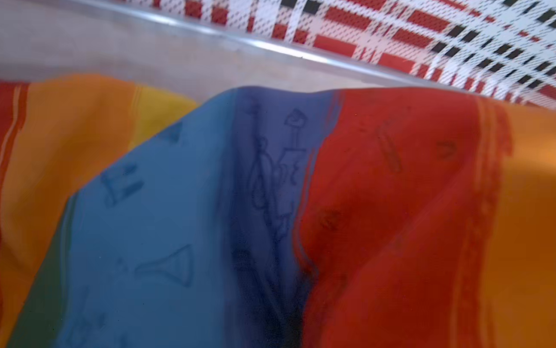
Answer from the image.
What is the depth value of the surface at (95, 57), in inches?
11.4 inches

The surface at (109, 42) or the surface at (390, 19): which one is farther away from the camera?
The surface at (390, 19)

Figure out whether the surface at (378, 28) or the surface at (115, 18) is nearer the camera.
The surface at (115, 18)

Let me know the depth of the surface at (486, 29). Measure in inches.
15.7 inches

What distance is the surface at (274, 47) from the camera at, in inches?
15.1 inches

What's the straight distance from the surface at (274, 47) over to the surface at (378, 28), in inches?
6.1 inches

